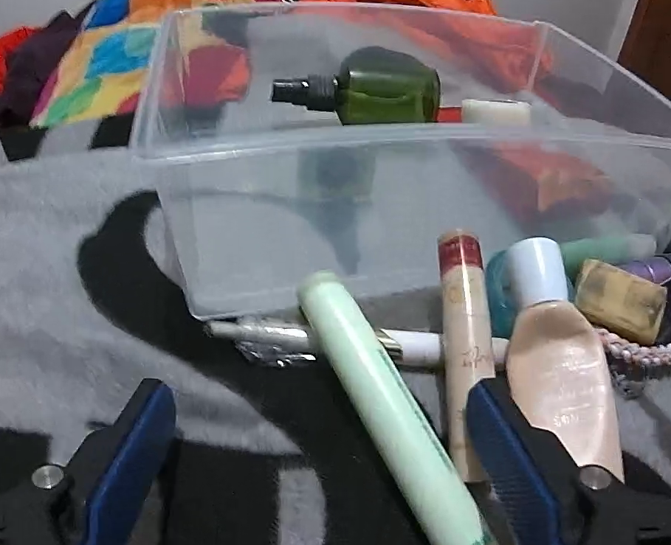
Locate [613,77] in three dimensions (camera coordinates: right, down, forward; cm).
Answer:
(17.0, -11.7, 22.0)

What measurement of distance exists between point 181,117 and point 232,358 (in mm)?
135

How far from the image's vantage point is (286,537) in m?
0.106

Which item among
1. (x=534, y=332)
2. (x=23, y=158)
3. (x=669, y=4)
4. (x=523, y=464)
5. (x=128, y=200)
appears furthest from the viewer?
(x=669, y=4)

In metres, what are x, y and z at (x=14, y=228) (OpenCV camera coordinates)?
(-0.153, -0.020, 0.177)

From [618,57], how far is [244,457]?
2676 mm

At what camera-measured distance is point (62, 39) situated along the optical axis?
0.703 meters

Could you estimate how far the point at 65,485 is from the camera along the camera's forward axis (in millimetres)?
65

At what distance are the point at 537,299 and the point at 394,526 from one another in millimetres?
82

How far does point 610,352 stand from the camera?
0.150 m

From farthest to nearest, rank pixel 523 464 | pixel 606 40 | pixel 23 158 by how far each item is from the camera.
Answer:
1. pixel 606 40
2. pixel 23 158
3. pixel 523 464

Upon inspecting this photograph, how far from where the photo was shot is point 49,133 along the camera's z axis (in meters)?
0.243

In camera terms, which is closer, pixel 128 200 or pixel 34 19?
pixel 128 200

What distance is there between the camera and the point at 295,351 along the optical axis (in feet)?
0.484

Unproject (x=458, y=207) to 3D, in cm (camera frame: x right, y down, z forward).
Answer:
(4.2, -2.2, 14.8)

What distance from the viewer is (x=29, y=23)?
4.117 feet

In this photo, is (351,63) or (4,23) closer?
(351,63)

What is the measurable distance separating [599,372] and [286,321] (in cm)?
10.7

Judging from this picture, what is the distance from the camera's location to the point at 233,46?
8.97 inches

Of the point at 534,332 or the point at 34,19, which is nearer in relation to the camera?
the point at 534,332

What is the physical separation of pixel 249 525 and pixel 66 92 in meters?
0.604

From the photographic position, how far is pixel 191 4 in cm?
64.0

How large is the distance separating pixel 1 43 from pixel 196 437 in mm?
1185
